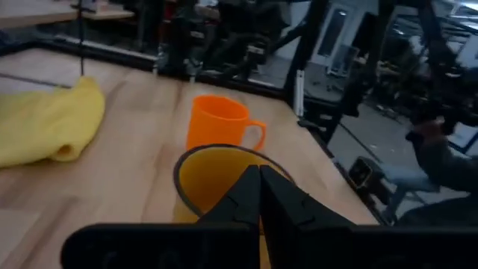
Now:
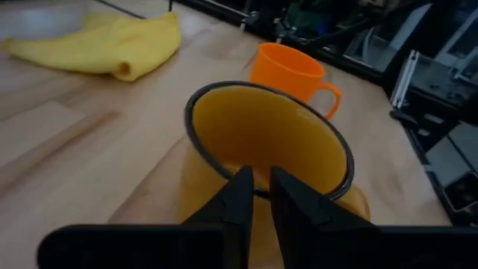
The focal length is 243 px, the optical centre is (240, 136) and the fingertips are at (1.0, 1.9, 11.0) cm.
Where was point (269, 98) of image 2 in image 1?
[225, 154]
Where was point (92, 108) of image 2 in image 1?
[45, 201]
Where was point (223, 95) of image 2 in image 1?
[194, 161]
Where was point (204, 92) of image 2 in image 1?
[181, 162]
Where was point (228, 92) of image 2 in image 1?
[197, 157]
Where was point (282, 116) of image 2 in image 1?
[238, 164]
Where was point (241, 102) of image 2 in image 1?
[205, 163]
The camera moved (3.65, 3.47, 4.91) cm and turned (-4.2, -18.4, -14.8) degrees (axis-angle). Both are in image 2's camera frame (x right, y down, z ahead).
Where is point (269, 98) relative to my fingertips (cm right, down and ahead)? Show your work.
Match in image 1: (225, 154)
Lens distortion: small
With the camera's turn undone = (225, 154) rotated by (4.2, 18.4, 14.8) degrees = (302, 142)
Shift in y = 142 - 98 = 44 px
Pixels from centre = 142 - 136 = 6 px
Depth = (focal length * move down - pixels from centre * move ahead) / shift = (243 * 3.47 - 6 * 4.91) / 44 = (843.21 - 29.46) / 44 = 813.75 / 44 = 18.5 cm
Right of the camera = (x - centre x) * depth / focal length = (269 - 240) * 18.5 / 243 = 2.2 cm
Down from the camera = (y - centre y) * depth / focal length = (98 - 136) * 18.5 / 243 = -2.9 cm
From the fingertips = (right, down, depth) - fingertips = (2.2, -2.9, 18.5) - (1.0, 1.9, 11.0) = (1.2, -4.8, 7.5) cm
Is that point where the fingertips would close? no
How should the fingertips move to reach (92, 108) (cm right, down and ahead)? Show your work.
Match in image 1: (45, 201)
Lens distortion: small
With the camera's turn undone = (45, 201) rotated by (4.2, 18.4, 14.8) degrees = (145, 139)
Shift in x = 145 - 92 = 53 px
Pixels from centre = 145 - 240 = -95 px
Depth = (focal length * move right - pixels from centre * move ahead) / shift = (243 * 3.65 - (-95) * 4.91) / 53 = (886.95 - (-466.45)) / 53 = 1353.4 / 53 = 25.5 cm
Right of the camera: about -15.7 cm
Down from the camera: about -3.0 cm
From the fingertips = (right, down, depth) - fingertips = (-15.7, -3.0, 25.5) - (1.0, 1.9, 11.0) = (-16.7, -4.9, 14.5) cm
Is that point where the fingertips would close? no
